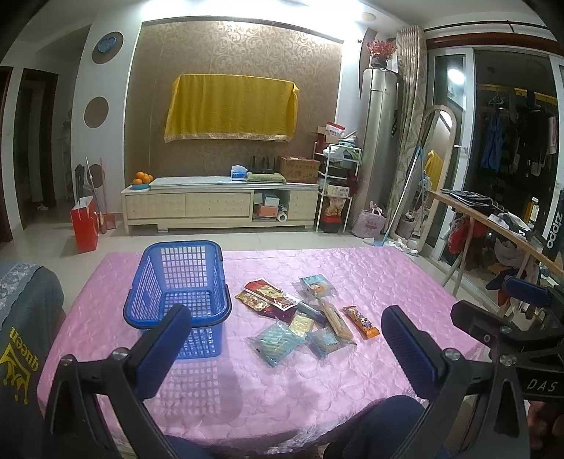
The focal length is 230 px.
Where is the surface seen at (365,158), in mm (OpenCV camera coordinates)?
(775, -663, 1923)

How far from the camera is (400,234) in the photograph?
219.5 cm

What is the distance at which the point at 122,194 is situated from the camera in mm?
1452

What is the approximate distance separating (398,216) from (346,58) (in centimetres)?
178.1

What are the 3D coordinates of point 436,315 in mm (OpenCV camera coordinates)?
(435, 237, 489)

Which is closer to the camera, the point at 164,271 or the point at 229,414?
the point at 229,414

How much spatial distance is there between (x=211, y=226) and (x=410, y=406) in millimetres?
1779

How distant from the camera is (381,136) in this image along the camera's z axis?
1.816m

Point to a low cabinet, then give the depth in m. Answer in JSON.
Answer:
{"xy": [219, 206], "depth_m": 1.747}

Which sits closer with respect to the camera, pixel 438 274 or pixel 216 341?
pixel 216 341

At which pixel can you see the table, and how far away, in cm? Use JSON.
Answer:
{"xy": [373, 279], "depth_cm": 64.4}

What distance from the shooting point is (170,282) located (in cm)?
49.5

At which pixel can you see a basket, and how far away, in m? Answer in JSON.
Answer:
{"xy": [179, 287], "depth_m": 0.507}

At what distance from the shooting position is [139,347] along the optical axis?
6.5 centimetres

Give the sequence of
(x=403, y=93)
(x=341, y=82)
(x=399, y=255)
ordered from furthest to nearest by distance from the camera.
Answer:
(x=341, y=82), (x=403, y=93), (x=399, y=255)

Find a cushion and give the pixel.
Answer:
[21,324]

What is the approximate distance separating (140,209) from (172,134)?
0.675m

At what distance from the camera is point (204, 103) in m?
1.609

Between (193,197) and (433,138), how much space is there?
240.1 cm

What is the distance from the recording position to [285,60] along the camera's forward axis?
5.517ft

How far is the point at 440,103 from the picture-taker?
159.3 cm
